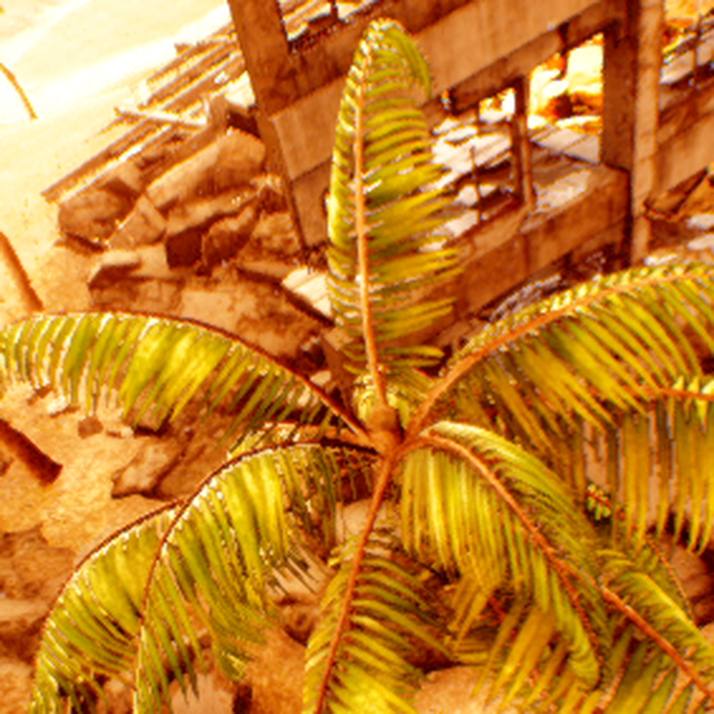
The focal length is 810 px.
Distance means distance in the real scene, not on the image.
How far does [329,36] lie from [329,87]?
460 mm

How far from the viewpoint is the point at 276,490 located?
445 cm

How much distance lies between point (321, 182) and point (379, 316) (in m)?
4.73

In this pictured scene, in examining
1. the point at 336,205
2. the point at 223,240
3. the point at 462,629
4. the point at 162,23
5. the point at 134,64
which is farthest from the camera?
the point at 162,23

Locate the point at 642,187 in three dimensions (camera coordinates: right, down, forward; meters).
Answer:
(3.80, -2.14, 12.80)

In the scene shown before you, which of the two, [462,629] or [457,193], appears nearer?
[462,629]

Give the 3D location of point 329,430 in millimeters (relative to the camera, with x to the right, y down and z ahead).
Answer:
(-230, 568, 6047)

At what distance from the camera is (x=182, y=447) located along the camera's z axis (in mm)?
15596

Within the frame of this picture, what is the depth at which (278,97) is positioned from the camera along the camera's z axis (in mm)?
9226

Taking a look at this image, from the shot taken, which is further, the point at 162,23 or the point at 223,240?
the point at 162,23

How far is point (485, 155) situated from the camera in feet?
45.9

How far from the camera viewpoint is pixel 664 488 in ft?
17.6

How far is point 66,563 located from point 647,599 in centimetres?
1201

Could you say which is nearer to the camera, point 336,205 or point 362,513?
point 336,205

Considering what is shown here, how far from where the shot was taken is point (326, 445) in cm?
515

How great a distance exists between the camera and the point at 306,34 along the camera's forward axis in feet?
36.5

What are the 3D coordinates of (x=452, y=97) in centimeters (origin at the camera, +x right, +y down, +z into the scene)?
(98, -284, 1050)

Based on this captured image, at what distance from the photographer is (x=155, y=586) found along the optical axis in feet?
12.6

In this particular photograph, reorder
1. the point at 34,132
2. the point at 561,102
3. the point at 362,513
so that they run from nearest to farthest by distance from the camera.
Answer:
1. the point at 362,513
2. the point at 561,102
3. the point at 34,132

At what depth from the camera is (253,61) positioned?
8914 mm

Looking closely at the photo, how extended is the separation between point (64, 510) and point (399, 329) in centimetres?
1217

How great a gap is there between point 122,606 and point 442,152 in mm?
10953

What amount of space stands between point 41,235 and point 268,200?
1160 centimetres
